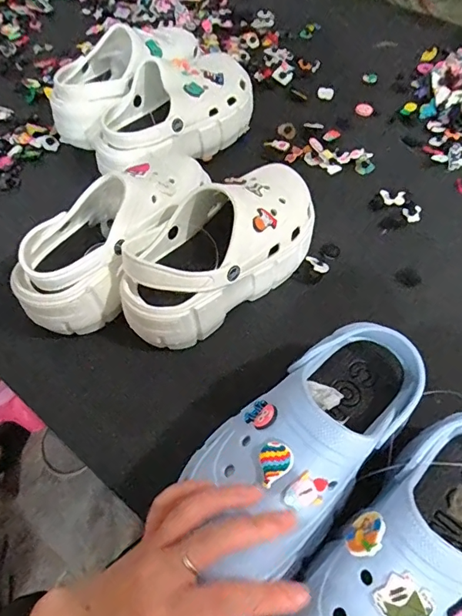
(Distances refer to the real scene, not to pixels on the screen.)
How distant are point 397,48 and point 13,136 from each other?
670 mm

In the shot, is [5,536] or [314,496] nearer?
[314,496]

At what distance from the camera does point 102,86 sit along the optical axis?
602 millimetres

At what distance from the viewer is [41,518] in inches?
43.30

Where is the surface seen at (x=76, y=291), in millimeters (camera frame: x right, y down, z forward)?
(-143, -16, 427)

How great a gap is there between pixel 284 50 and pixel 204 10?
0.683 ft

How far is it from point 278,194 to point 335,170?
0.606 ft

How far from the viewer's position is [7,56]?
80.6 centimetres

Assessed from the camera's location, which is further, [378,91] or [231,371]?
[378,91]

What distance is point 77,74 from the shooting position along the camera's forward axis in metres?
0.634

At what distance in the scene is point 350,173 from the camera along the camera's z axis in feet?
2.072

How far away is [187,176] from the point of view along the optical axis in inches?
20.23

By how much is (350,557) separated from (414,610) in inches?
1.65

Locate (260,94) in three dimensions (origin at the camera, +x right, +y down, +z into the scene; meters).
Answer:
(0.047, -0.338, 0.730)

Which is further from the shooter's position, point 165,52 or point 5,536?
point 5,536

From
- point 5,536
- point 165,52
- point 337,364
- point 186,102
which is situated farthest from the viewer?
point 5,536

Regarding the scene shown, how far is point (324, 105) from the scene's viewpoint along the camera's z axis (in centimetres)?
72.2

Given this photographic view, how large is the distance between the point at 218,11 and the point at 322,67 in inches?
11.00

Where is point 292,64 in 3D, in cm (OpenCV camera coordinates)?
(10.6, -42.0, 79.3)

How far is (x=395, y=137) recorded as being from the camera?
2.205ft

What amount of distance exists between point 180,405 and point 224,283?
12.3 cm

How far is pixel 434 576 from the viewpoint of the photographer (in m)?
0.262

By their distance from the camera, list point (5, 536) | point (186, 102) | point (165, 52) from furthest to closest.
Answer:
point (5, 536) → point (165, 52) → point (186, 102)
